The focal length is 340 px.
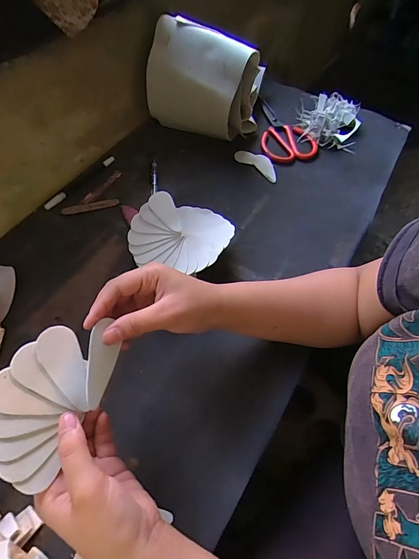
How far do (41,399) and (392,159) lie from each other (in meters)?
0.68

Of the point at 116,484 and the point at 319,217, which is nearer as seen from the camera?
the point at 116,484

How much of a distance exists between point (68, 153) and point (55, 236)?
14.4cm

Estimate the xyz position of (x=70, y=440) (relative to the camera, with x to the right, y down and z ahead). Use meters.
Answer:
(-0.098, 0.113, 0.237)

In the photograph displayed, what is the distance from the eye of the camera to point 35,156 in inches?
19.17

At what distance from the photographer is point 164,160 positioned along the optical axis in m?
0.60

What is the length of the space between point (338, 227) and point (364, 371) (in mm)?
266

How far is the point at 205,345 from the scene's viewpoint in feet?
1.29

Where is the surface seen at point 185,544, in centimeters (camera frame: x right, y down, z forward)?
(-1.9, 21.1, 26.9)

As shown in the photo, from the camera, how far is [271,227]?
520mm

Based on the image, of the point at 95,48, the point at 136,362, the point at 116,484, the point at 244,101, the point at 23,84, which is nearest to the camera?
the point at 116,484

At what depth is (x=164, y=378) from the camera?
38.2 cm

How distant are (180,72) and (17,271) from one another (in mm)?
401

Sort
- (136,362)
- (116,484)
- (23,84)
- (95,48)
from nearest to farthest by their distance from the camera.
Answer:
(116,484), (136,362), (23,84), (95,48)

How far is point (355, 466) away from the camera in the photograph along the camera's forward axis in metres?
0.30

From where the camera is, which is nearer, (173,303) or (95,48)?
(173,303)

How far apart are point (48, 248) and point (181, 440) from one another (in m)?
0.32

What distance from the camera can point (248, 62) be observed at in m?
0.53

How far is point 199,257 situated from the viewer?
16.88 inches

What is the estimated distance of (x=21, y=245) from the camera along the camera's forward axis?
0.47 meters

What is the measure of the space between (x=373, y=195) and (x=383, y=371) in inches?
14.60

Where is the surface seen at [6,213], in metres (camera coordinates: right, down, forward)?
(-0.295, -0.096, 0.490)

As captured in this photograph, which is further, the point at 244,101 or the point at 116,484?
the point at 244,101
